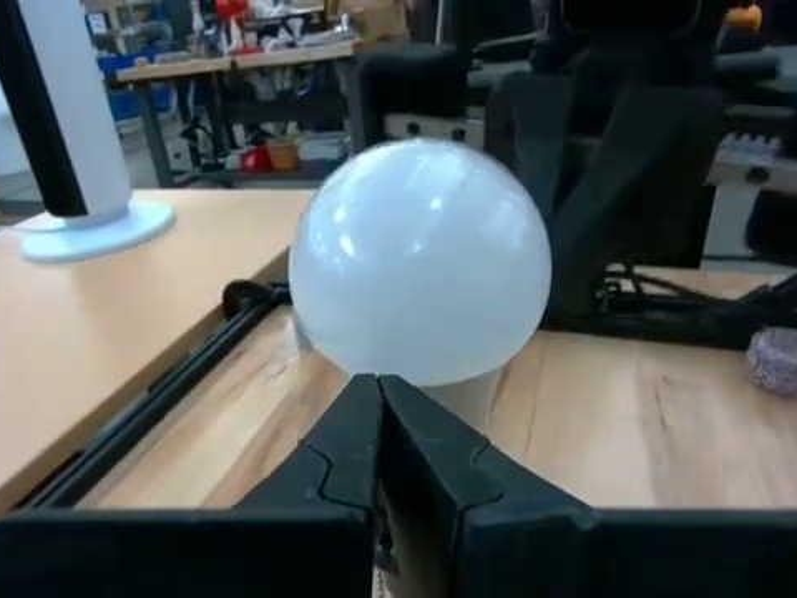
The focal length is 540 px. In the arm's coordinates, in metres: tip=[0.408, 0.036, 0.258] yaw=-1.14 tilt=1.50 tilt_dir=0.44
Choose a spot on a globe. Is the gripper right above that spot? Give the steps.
Globe: at (420, 258)
Where the gripper would land: (378, 397)
Offset right in the picture ≈ 0.010 m
Offset up in the picture ≈ 0.008 m
Picture right, in the arm's axes = (cos(yaw), sin(yaw)) = (cos(-1.14), sin(-1.14)) = (0.418, -0.909)
Picture up, in the arm's axes = (-sin(yaw), cos(yaw)) = (0.909, 0.418)
Move = offset right × picture right + offset up × picture up = 0.010 × (0.418, -0.909) + 0.008 × (0.909, 0.418) = (0.011, -0.006) m
Target = tip + move = (0.408, 0.036) + (0.011, -0.006) = (0.419, 0.030) m
Length of the move = √(0.011² + (-0.006)²) = 0.013 m
Lined up (within 0.02 m)? 0.013 < 0.02, so yes
